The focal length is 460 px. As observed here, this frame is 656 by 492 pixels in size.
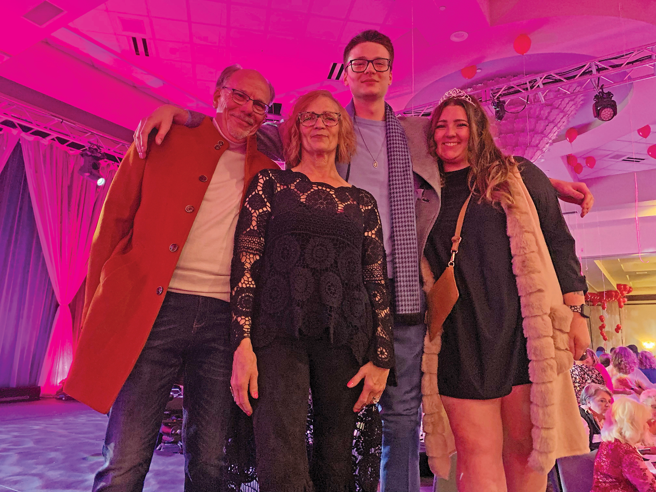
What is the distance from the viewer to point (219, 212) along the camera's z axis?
5.81 ft

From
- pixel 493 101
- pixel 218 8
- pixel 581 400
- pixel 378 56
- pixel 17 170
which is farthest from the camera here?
pixel 17 170

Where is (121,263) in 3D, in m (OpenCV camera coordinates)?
(-0.72, 0.06, 1.62)

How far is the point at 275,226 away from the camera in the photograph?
156 centimetres

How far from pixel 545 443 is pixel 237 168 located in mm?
1543

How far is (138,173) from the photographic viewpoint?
1.73 m

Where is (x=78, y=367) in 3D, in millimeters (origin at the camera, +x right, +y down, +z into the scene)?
(-816, 396, 1516)

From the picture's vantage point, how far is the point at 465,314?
181 centimetres

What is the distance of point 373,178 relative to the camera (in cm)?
200

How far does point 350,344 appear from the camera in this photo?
57.7 inches

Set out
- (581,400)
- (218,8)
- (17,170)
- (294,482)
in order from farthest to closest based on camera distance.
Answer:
(17,170)
(218,8)
(581,400)
(294,482)

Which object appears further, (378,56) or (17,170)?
(17,170)

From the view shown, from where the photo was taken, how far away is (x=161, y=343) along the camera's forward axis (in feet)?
5.24

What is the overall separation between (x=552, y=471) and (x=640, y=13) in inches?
185

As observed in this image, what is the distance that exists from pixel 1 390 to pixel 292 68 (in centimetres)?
643

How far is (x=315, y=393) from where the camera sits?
4.84 feet

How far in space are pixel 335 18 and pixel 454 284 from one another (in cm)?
442

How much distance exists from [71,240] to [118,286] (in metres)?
7.66

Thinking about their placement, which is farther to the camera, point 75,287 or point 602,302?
point 602,302

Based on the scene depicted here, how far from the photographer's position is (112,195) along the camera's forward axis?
1.67 meters

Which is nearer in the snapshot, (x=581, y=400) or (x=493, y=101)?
(x=581, y=400)

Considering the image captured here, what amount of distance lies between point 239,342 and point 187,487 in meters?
0.62

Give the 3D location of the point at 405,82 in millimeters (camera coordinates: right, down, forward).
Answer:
(1084, -2280, 6453)
